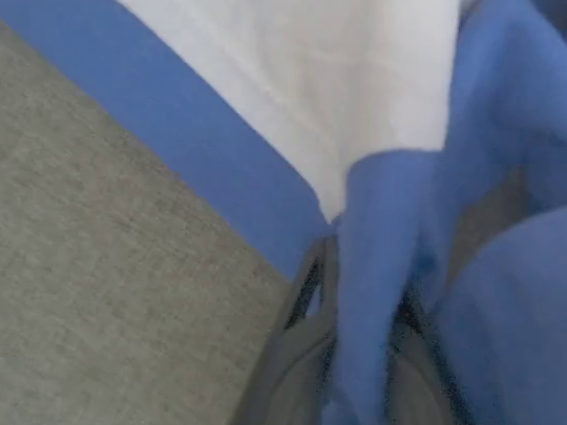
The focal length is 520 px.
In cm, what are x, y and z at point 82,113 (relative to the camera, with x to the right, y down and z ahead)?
(-4.6, -2.3, 12.2)

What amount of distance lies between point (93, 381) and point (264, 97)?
0.08 metres

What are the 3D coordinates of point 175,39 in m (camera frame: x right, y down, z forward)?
(-0.024, -0.039, 0.119)

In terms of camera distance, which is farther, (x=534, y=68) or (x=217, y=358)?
(x=217, y=358)

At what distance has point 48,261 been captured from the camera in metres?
0.13

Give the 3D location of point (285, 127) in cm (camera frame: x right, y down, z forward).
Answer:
(0.1, -1.9, 11.8)

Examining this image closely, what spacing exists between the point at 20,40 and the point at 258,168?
61 mm

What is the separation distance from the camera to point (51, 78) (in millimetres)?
122

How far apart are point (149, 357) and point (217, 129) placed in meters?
0.06

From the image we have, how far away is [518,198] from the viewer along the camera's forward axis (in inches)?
4.62

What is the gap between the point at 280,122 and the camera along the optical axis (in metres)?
0.12

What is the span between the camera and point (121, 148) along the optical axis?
12.3cm

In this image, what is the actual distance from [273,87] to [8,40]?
6.0 centimetres

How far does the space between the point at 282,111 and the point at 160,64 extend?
0.03 metres

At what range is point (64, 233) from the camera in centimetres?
12.6

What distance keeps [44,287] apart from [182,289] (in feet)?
0.11

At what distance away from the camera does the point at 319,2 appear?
110 mm

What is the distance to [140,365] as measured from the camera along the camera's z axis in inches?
5.15

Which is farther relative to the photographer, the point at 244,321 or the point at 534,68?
the point at 244,321

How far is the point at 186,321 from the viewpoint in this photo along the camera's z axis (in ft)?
0.42
